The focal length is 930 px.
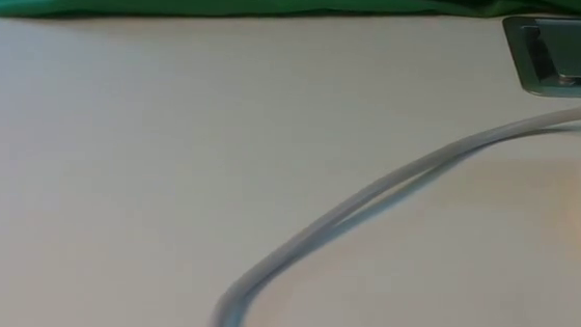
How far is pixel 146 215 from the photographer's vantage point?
0.432 metres

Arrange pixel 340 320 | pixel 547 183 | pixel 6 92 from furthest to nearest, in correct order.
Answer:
1. pixel 6 92
2. pixel 547 183
3. pixel 340 320

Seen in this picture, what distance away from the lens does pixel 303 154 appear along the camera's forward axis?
1.554ft

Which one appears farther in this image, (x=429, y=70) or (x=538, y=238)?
(x=429, y=70)

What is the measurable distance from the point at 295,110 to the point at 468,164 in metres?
0.105

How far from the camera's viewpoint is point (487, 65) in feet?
1.810

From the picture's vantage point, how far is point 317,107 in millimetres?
516

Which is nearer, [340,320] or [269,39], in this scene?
[340,320]

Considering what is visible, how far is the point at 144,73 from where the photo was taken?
21.89 inches

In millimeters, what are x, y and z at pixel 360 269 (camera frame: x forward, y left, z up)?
(392, -29, -44)

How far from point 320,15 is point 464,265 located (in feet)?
0.907

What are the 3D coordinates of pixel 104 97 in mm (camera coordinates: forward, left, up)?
(532, 101, 35)

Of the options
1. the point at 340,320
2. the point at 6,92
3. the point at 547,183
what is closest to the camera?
the point at 340,320

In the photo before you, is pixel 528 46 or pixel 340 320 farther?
pixel 528 46

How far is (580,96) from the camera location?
0.518m

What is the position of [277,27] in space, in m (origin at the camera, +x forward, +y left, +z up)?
(0.605, 0.007, 0.085)

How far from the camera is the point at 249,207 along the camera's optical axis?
1.429 ft

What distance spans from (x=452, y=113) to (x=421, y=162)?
56 millimetres

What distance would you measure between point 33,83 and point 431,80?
0.223 m

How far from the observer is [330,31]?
1.969ft

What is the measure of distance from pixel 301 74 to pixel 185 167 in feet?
0.374

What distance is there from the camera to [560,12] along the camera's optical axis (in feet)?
2.019

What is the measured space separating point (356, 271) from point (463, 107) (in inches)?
6.19
